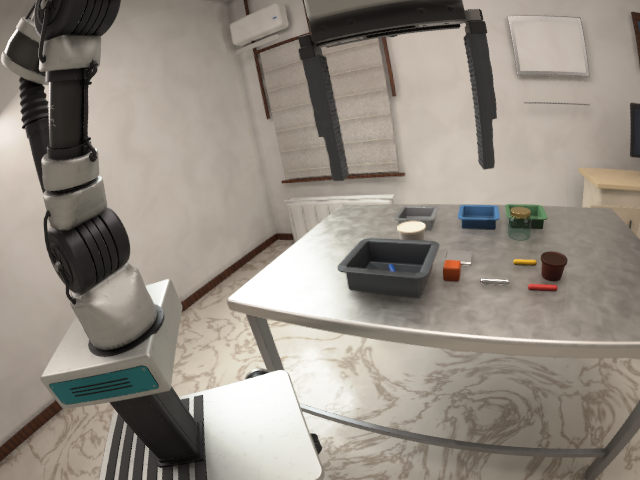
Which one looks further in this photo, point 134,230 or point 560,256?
point 134,230

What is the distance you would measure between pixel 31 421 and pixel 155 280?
1.50 m

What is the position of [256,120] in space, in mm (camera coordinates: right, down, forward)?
(-673, -1266, 3135)

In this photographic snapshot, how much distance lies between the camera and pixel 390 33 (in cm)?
23.8

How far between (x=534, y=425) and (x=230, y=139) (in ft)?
10.54

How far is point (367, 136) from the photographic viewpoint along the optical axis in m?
2.62

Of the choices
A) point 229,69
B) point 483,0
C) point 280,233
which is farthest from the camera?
point 280,233

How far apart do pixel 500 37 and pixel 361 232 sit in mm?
1996

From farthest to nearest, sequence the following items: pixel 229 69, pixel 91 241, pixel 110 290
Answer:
pixel 229 69, pixel 110 290, pixel 91 241

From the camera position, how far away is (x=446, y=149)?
2403mm

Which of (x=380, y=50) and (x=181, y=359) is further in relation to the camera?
(x=380, y=50)

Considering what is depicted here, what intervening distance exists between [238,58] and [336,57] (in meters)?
1.17

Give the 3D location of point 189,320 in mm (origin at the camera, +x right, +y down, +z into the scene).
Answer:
(-1048, 646, 2331)

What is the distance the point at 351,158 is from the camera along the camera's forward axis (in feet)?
9.14

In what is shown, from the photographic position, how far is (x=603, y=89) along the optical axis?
1527mm

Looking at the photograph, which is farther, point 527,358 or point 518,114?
point 518,114

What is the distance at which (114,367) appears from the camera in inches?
14.88

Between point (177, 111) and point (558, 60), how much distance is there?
307.6 cm

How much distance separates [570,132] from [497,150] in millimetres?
661

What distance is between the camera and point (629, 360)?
102.4 centimetres

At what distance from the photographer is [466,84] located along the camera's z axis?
2.09 m

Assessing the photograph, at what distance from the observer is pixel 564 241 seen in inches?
35.13

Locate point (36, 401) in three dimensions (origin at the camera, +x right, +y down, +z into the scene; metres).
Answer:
(-1.880, 1.071, 1.287)
